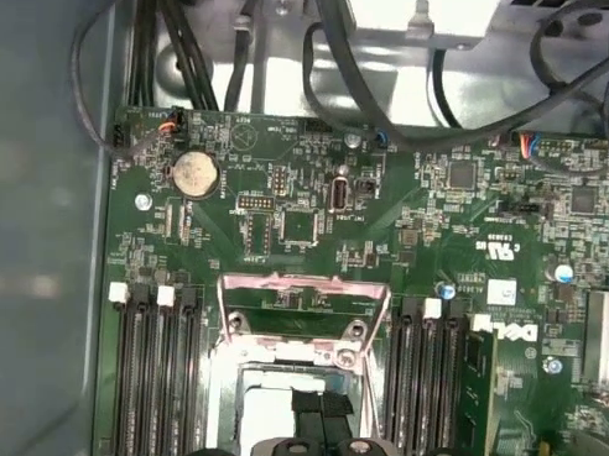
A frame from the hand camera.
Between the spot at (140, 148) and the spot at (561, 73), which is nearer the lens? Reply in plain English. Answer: The spot at (140, 148), I think.
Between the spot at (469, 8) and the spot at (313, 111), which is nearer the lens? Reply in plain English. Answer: The spot at (469, 8), I think.
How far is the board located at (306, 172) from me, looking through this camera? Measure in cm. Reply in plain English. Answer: Approximately 23.0 centimetres.
